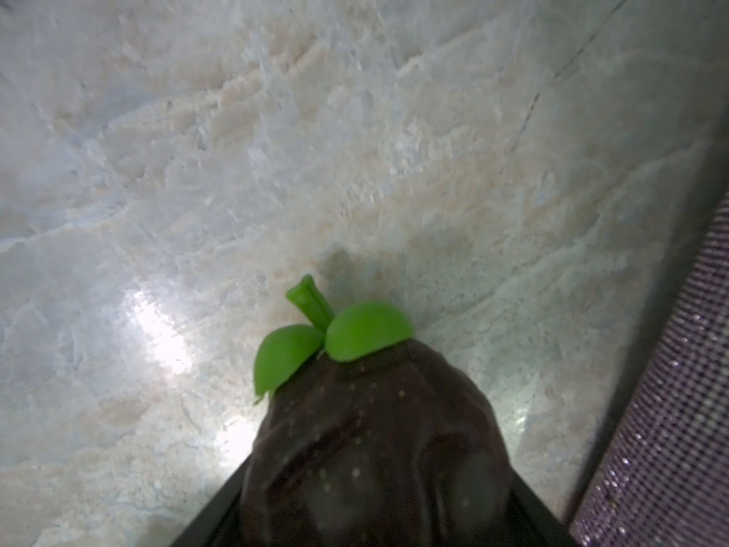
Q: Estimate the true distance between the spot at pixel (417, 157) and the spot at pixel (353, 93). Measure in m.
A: My estimate is 0.024 metres.
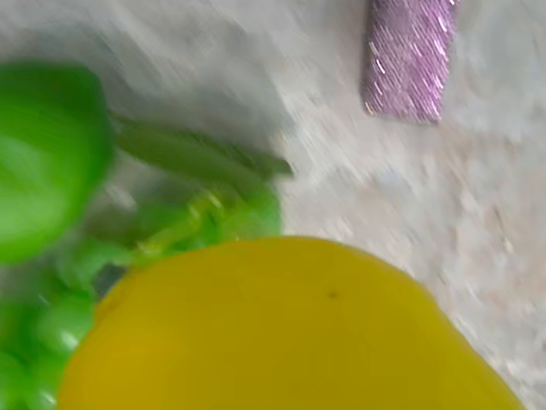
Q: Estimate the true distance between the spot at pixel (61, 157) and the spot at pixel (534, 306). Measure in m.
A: My estimate is 0.314 metres.
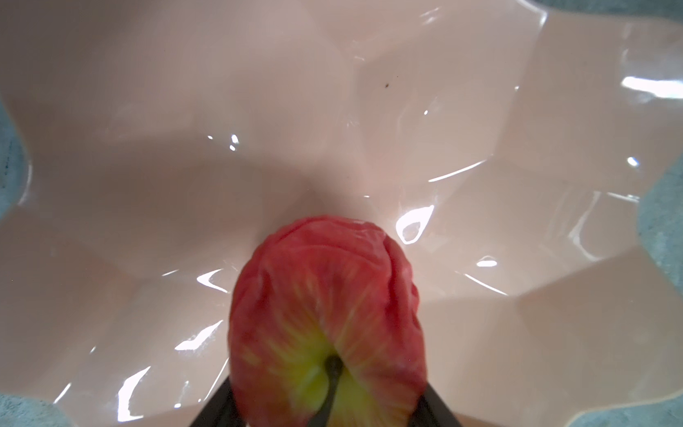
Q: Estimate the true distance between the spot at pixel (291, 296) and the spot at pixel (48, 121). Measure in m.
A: My estimate is 0.093 metres.
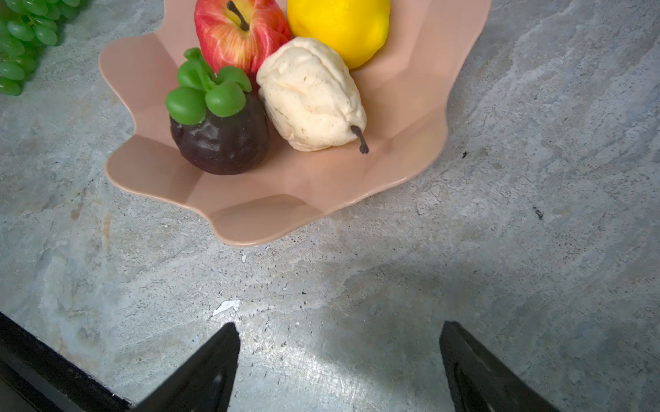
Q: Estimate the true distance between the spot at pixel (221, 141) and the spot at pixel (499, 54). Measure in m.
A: My estimate is 0.222 metres.
